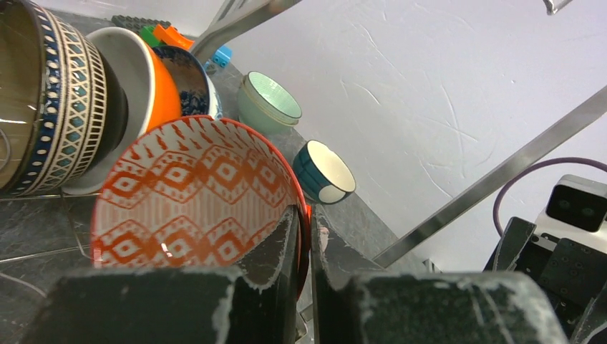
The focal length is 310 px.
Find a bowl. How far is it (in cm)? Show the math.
Location: (321, 170)
Endpoints: (301, 149), (341, 200)
Size in the image = √((341 - 301)² + (200 - 149)²) = 65 px
True size ≈ 10.2 cm
Distance from the camera = focal length × true size / size in the image = 310 × 10.2 / 65 = 48.6 cm
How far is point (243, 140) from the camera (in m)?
0.16
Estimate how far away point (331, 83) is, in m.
0.68
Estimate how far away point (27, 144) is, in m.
0.15
